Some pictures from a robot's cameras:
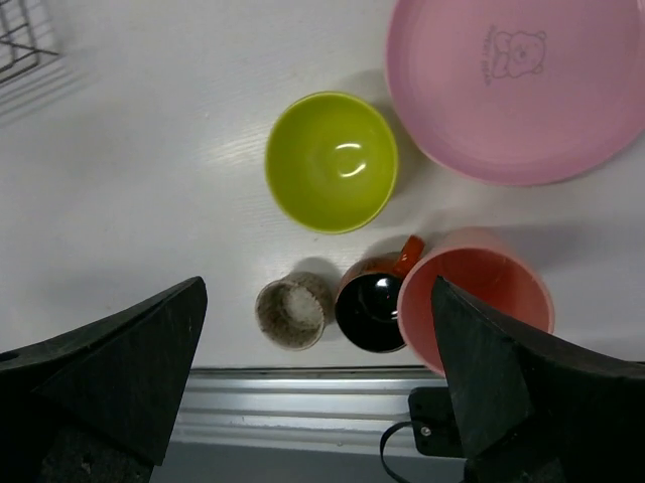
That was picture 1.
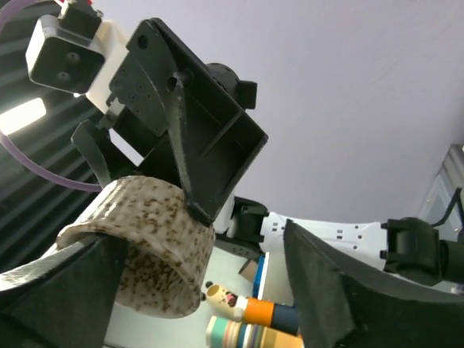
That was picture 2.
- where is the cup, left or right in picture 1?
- right
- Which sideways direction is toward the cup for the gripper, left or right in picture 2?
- left
